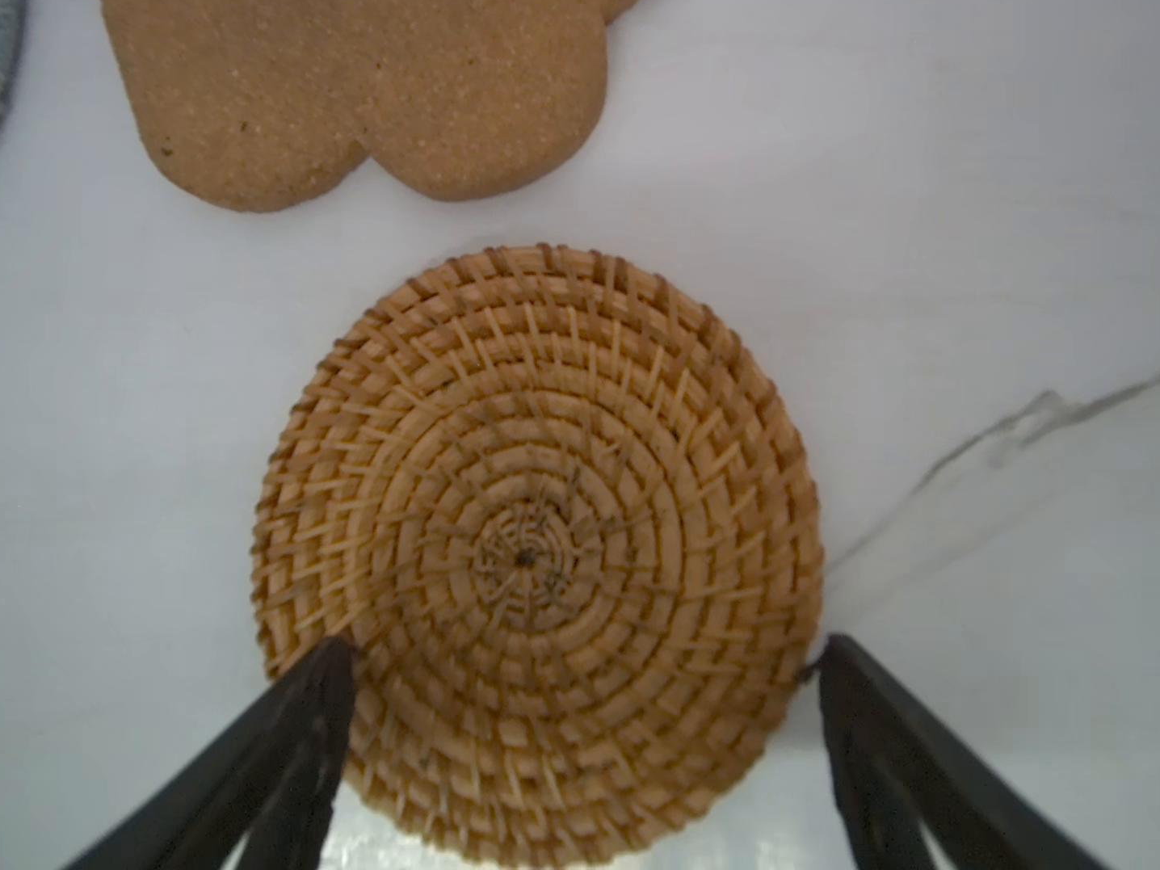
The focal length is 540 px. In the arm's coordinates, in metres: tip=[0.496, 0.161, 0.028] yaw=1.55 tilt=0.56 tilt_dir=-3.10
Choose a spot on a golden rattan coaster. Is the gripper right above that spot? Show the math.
Golden rattan coaster: pixel (537, 501)
Spot straight below the gripper: (585, 669)
Gap right in the image ≈ -0.009 m
Gap up in the image ≈ 0.028 m
Image right, in the arm's axes = (cos(yaw), sin(yaw)) = (cos(1.55), sin(1.55)) = (0.021, 1.000)
Image up, in the arm's axes = (-sin(yaw), cos(yaw)) = (-1.000, 0.021)
Move = gap right · image right + gap up · image up = -0.009 · (0.021, 1.000) + 0.028 · (-1.000, 0.021) = (-0.028, -0.008) m
New position = tip + move = (0.496, 0.161) + (-0.028, -0.008) = (0.468, 0.153) m
Length of the move = √((-0.028)² + (-0.008)²) = 0.029 m
Lined up (within 0.02 m)? 0.029 ≥ 0.02, so no
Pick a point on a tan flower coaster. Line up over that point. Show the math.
Tan flower coaster: pixel (321, 33)
Spot straight below the gripper: (585, 669)
Gap right in the image ≈ -0.051 m
Gap up in the image ≈ 0.110 m
Image right, in the arm's axes = (cos(yaw), sin(yaw)) = (cos(1.55), sin(1.55)) = (0.021, 1.000)
Image up, in the arm's axes = (-sin(yaw), cos(yaw)) = (-1.000, 0.021)
Move = gap right · image right + gap up · image up = -0.051 · (0.021, 1.000) + 0.110 · (-1.000, 0.021) = (-0.111, -0.049) m
New position = tip + move = (0.496, 0.161) + (-0.111, -0.049) = (0.385, 0.112) m
Length of the move = √((-0.111)² + (-0.049)²) = 0.121 m
Lined up before moving (within 0.02 m)? 0.121 ≥ 0.02, so no
